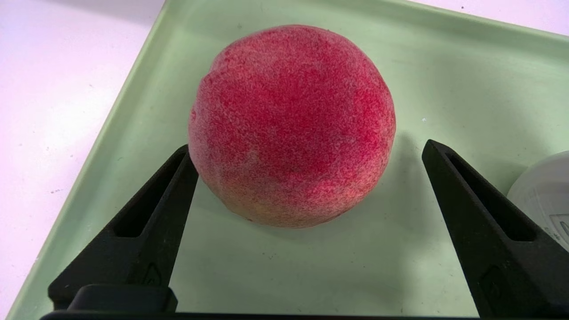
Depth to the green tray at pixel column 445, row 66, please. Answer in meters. I'd say 0.151 m.
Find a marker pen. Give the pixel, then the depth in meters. This photo doesn't show any marker pen.
